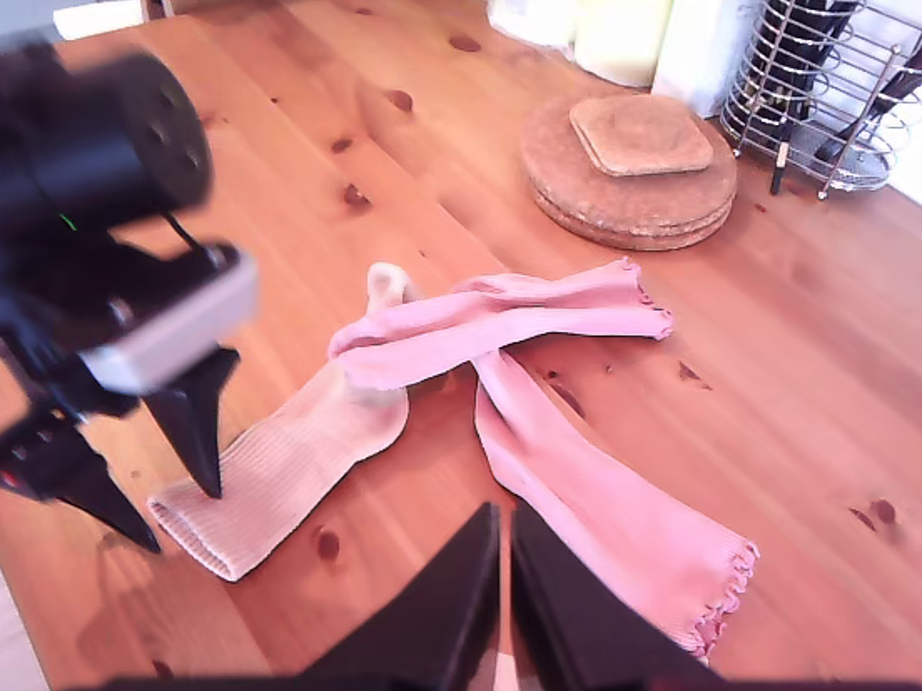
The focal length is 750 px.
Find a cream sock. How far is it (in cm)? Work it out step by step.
Location: (283, 456)
Opposite edges: (184, 547), (388, 391)
Apparent size = √((388 − 184)² + (547 − 391)²) = 257 px
Actual size ≈ 14.0 cm
Depth = focal length × actual size / apparent size = 750 × 14.0 / 257 = 40.9 cm
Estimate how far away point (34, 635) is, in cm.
36.6
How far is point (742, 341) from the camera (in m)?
0.546
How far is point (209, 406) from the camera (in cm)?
37.7
